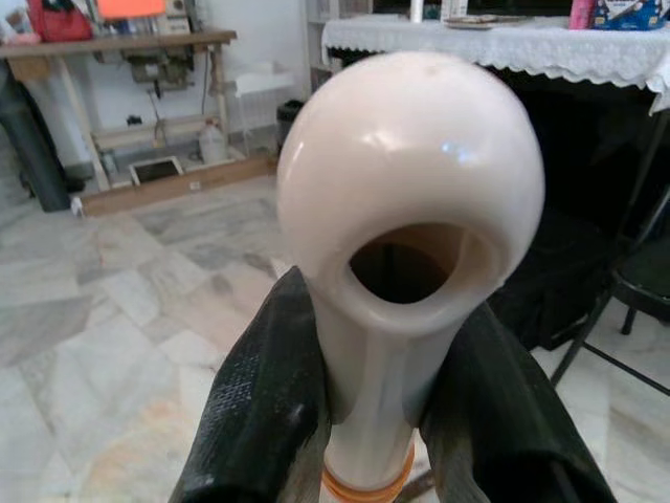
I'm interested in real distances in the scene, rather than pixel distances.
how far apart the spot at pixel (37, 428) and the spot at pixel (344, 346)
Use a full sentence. In the real scene, the spot at pixel (37, 428) and the spot at pixel (344, 346) are separated by 123.8 cm, point to point.
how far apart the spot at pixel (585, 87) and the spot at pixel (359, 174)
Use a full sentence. In the real scene, the spot at pixel (585, 87) and the spot at pixel (359, 174) are separated by 135.8 cm, point to point.
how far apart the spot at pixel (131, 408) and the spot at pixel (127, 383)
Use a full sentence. In the real scene, the spot at pixel (131, 408) and the spot at pixel (127, 383) are separated by 8.7 cm, point to point.
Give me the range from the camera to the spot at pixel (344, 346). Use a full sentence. The range from the camera to the spot at pixel (344, 346) is 6.1 cm.
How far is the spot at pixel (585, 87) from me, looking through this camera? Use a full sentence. The camera is separated from the spot at pixel (585, 87) by 115.5 cm.
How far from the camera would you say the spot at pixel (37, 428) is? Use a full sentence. Along the camera's viewing axis, the spot at pixel (37, 428) is 99.6 cm out.
